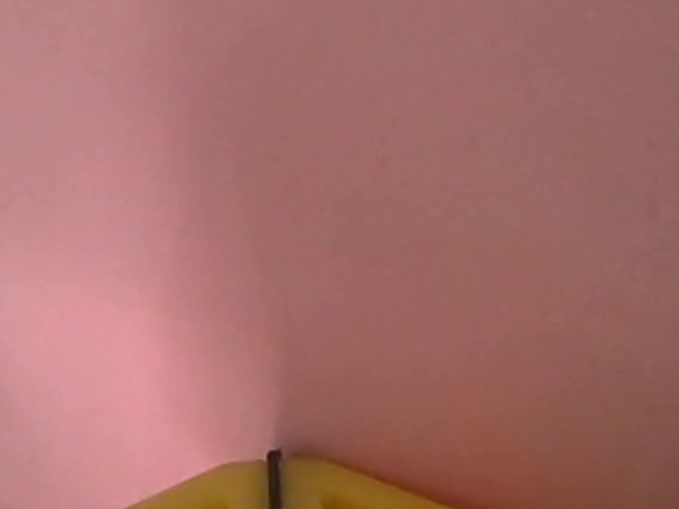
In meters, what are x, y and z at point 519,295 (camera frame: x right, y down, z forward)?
(0.014, 0.003, 0.074)

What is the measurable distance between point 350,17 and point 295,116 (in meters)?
0.011

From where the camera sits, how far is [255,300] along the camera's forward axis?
0.293 feet

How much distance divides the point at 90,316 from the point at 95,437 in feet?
0.056

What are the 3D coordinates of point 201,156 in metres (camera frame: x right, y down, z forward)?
(-0.013, -0.009, 0.087)

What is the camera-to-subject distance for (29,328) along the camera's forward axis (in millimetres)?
113

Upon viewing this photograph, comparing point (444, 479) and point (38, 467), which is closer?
point (444, 479)

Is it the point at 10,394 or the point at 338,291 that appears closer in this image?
the point at 338,291

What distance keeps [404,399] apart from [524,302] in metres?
0.016

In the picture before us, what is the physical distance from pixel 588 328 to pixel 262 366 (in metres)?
0.034

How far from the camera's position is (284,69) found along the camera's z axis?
78 millimetres

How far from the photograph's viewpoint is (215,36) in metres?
0.081

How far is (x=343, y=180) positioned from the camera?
0.259 ft

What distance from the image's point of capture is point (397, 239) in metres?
0.078

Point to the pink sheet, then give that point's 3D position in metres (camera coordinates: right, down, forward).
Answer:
[399,60], at (0.005, -0.015, 0.072)

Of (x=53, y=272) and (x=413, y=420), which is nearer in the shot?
(x=413, y=420)

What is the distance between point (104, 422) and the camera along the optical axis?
0.361 feet

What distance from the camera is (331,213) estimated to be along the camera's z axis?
0.081 m
